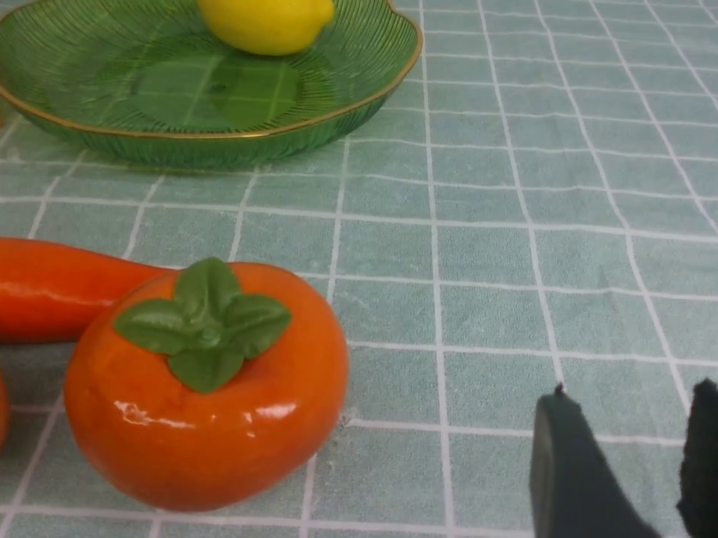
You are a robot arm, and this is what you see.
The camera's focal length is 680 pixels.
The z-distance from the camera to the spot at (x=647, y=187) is 37.4 cm.
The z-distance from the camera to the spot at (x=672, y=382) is 27.4 cm.
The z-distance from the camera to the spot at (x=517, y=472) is 24.2 cm.
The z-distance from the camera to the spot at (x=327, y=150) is 38.8 cm.
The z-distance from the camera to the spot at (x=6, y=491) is 23.1 cm.
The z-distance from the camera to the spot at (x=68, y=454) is 24.2 cm.
